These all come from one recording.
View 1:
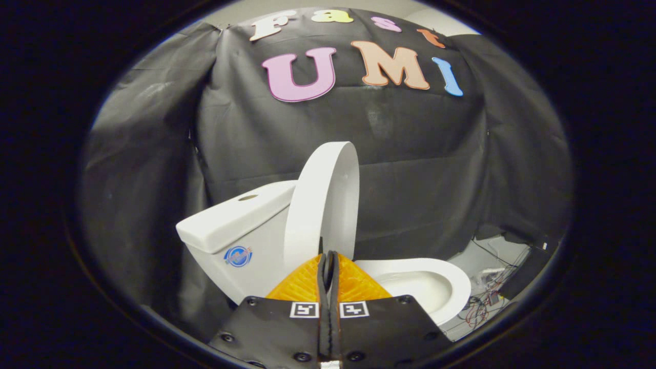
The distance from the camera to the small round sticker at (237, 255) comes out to 8.0 inches.
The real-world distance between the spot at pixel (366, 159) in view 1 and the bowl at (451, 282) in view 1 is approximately 21.9 inches.
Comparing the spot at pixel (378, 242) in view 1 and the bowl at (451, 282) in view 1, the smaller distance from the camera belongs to the bowl at (451, 282) in view 1.
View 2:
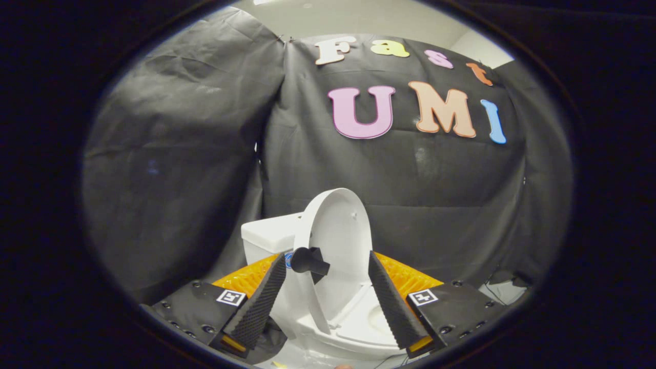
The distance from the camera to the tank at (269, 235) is 10.4 inches.
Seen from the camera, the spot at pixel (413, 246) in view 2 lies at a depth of 25.4 inches.
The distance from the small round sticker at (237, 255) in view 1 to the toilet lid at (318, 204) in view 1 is 6.9 inches.
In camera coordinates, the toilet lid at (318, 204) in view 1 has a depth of 5.2 inches.
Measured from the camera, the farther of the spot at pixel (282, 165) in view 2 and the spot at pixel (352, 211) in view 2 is the spot at pixel (282, 165) in view 2.
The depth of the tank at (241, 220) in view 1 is 8.7 inches.
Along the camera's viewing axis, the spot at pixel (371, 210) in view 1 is 26.2 inches out.
